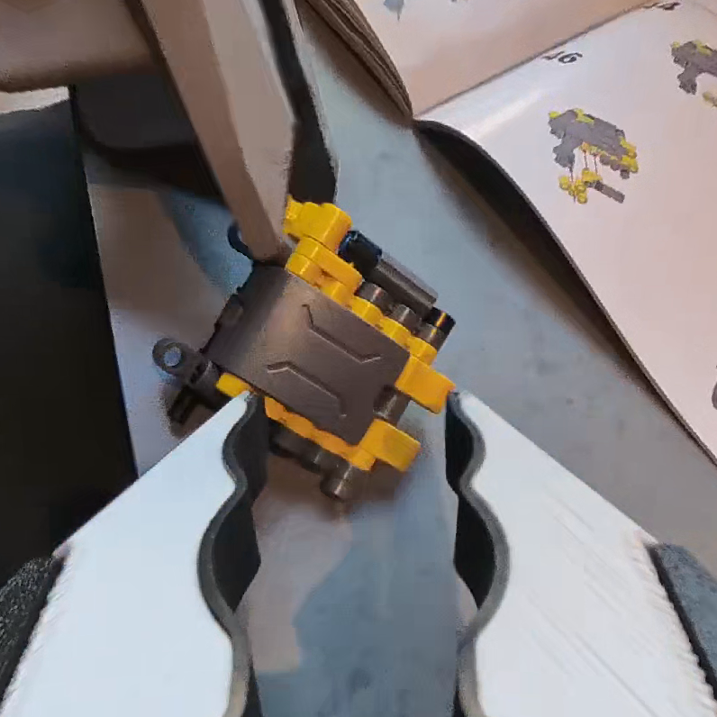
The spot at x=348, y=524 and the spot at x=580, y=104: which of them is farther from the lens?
the spot at x=580, y=104
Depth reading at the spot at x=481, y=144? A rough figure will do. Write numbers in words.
twenty-one centimetres
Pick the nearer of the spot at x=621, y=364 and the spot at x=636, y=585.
the spot at x=636, y=585
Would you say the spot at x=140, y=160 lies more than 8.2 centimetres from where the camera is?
yep
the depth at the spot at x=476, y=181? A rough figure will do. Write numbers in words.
twenty-two centimetres
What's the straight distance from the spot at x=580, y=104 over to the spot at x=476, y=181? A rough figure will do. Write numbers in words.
four centimetres
